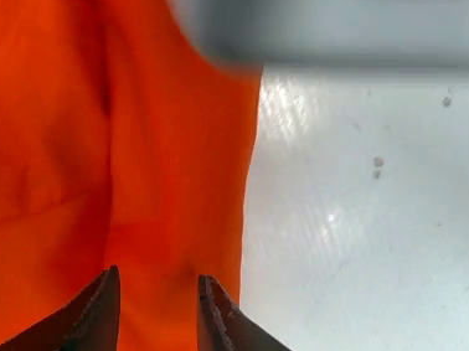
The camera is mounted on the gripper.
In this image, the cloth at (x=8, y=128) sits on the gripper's left.
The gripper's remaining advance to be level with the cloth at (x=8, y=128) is 74 millimetres.
